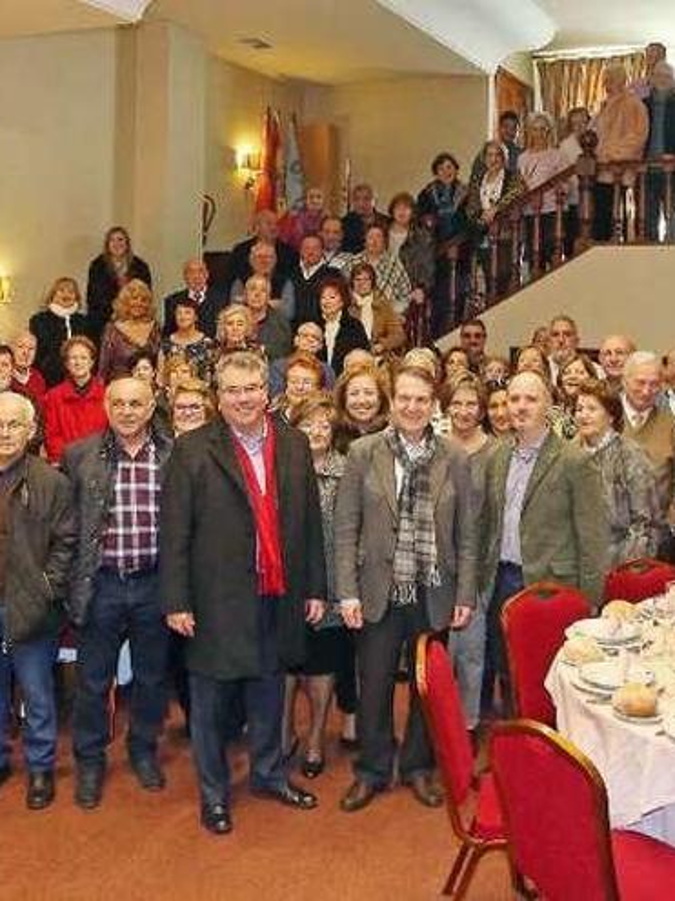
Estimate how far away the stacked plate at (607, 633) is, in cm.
374.0
